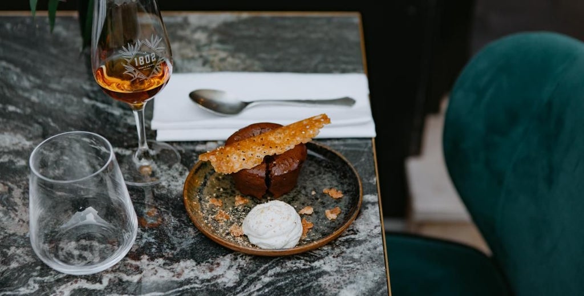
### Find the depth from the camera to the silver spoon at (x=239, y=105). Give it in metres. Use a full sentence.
From where the picture was taken, the silver spoon at (x=239, y=105) is about 1.081 metres away.

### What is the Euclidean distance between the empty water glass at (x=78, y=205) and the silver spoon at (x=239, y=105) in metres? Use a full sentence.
The distance of the empty water glass at (x=78, y=205) from the silver spoon at (x=239, y=105) is about 0.259 metres.

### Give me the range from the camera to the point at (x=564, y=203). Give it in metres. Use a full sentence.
From where the picture was taken, the point at (x=564, y=203) is about 0.994 metres away.

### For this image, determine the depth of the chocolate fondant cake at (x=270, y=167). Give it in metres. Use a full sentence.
Looking through the camera, the chocolate fondant cake at (x=270, y=167) is about 0.949 metres away.

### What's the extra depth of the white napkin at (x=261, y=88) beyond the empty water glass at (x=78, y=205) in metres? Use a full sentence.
Relative to the empty water glass at (x=78, y=205), the white napkin at (x=261, y=88) is further back by 0.239 metres.

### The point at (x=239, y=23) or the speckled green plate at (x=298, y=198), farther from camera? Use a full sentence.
When the point at (x=239, y=23) and the speckled green plate at (x=298, y=198) are compared by camera distance, the farther is the point at (x=239, y=23).

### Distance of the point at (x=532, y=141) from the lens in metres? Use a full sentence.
The point at (x=532, y=141) is at a depth of 1.079 metres.

